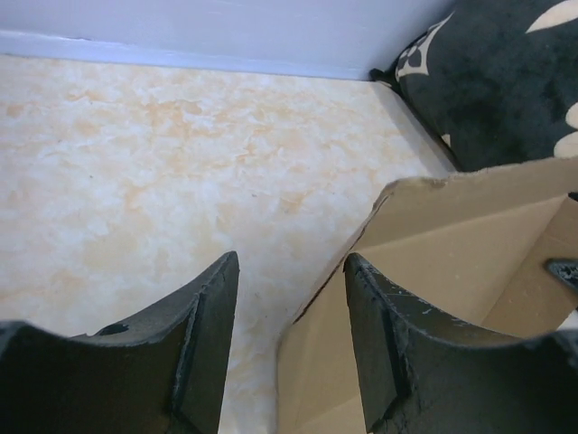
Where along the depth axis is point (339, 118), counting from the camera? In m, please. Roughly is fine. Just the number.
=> 0.60
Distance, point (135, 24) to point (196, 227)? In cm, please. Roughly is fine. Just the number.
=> 31
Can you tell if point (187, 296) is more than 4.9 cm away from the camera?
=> yes
